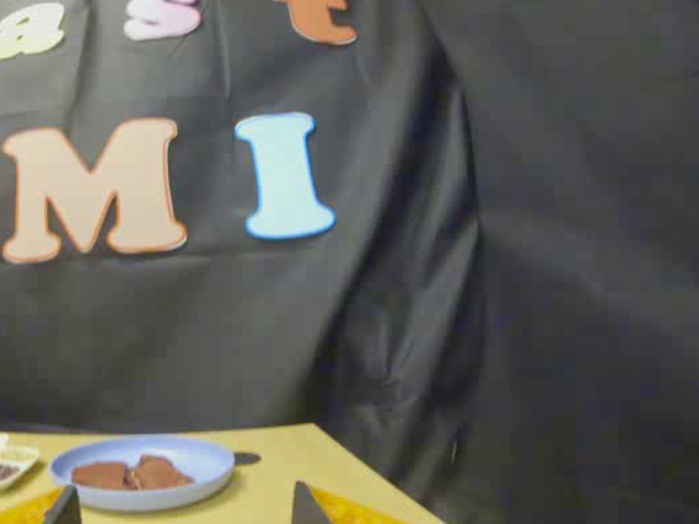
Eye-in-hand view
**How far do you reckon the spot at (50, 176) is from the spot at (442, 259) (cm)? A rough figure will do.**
about 78 centimetres

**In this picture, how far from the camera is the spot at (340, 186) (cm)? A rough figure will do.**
about 85 centimetres

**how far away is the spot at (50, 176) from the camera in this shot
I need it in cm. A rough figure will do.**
about 69 centimetres

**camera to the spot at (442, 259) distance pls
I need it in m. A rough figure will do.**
about 0.85 metres

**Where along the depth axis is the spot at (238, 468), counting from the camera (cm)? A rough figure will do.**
about 43 centimetres

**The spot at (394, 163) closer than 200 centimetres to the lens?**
yes

